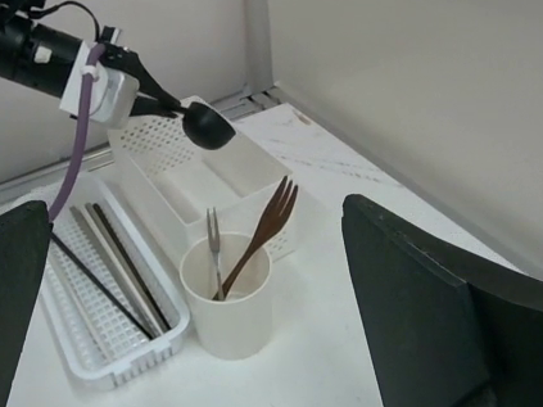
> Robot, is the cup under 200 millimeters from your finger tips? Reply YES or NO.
NO
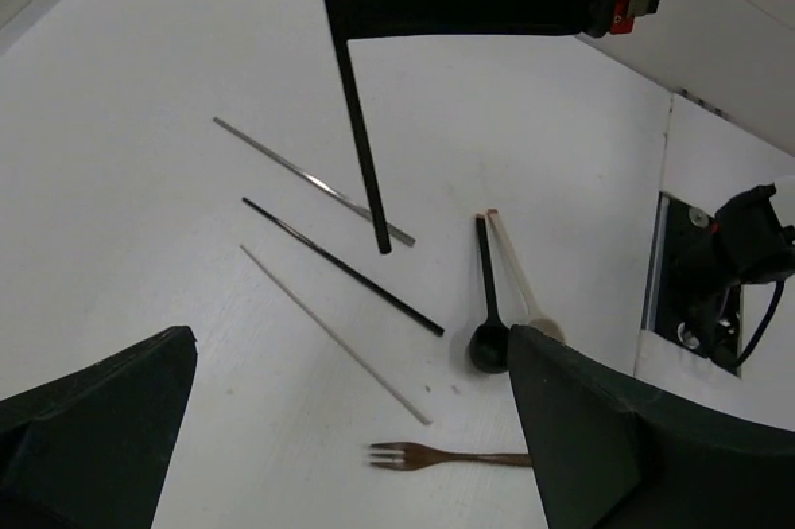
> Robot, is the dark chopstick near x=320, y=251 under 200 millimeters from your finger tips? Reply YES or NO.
NO
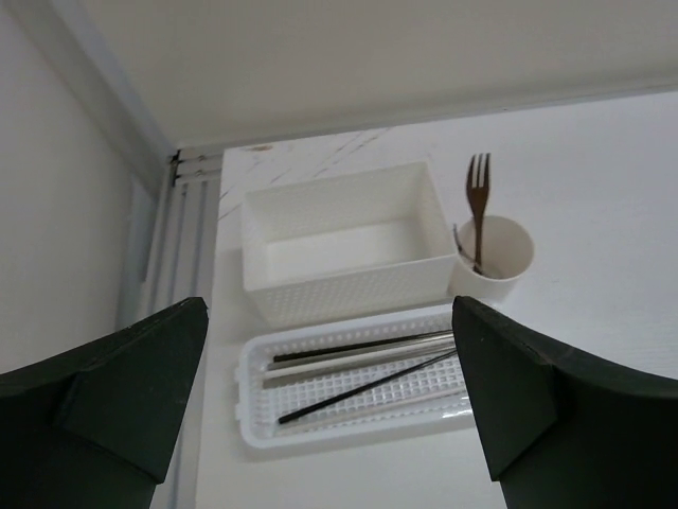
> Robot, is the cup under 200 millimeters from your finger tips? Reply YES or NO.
NO
